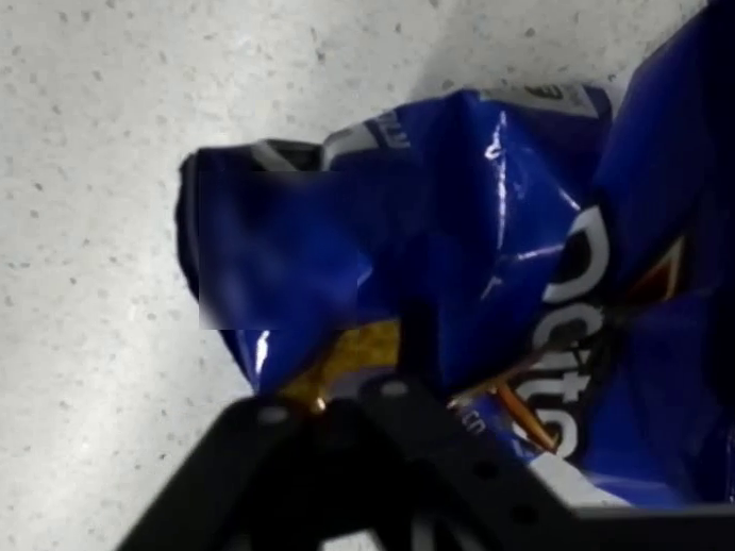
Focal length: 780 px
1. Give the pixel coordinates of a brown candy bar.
The camera can't see the brown candy bar from here.
2. Say the depth of the surface at [602, 263]. Use cm.
Around 15.1 centimeters.
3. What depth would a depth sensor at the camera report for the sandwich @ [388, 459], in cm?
I can't find the sandwich in this picture.
